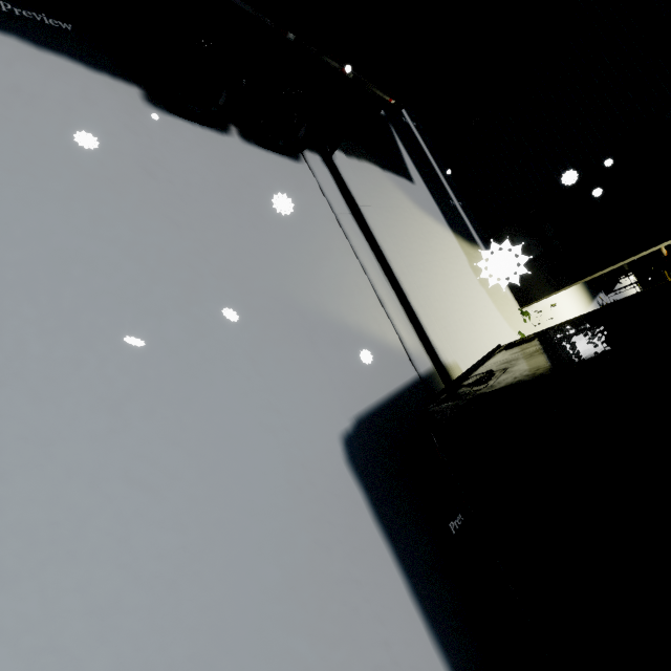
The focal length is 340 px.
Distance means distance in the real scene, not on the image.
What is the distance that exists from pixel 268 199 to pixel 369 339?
8.28 ft

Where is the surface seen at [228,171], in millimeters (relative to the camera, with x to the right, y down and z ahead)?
(-1489, -2273, 4648)

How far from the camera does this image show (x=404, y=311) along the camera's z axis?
570 centimetres

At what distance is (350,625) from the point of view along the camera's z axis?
326 centimetres

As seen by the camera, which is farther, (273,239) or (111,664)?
(273,239)

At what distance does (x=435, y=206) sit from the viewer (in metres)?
7.76

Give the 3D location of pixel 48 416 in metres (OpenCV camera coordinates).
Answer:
(-2.18, 0.62, 2.54)

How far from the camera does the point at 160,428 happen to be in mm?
2951

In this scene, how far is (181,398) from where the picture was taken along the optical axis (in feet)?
10.3

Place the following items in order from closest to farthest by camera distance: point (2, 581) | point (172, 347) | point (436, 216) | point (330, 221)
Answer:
point (2, 581), point (172, 347), point (330, 221), point (436, 216)

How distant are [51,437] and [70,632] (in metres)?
1.28

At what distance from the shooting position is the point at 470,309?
6773 mm

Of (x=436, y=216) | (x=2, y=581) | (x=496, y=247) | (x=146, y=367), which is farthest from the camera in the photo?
(x=436, y=216)

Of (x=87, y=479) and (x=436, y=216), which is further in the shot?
(x=436, y=216)

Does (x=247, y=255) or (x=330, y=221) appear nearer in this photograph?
(x=247, y=255)

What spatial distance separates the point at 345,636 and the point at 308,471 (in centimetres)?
151

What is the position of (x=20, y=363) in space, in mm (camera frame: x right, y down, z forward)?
(-2408, 212, 2564)

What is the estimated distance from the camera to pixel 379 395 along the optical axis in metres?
4.68

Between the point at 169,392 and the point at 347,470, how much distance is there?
2.14 meters

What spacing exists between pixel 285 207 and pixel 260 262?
199cm

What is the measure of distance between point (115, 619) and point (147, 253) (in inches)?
122

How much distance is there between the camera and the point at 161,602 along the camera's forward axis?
8.27 ft

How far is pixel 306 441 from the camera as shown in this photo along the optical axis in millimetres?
3746
